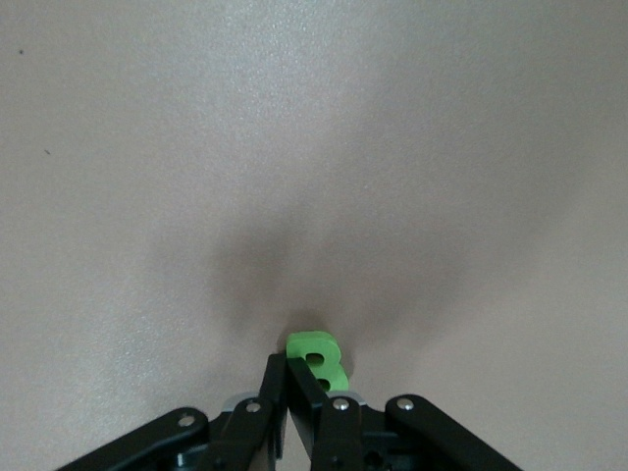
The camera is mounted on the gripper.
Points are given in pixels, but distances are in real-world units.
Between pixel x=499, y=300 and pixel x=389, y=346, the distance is 2.1 in.
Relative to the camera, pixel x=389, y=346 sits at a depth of 6.5 in.
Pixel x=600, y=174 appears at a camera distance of 6.3 in.
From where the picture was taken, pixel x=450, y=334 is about 6.6 in away.
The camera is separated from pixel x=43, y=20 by 5.4 in.
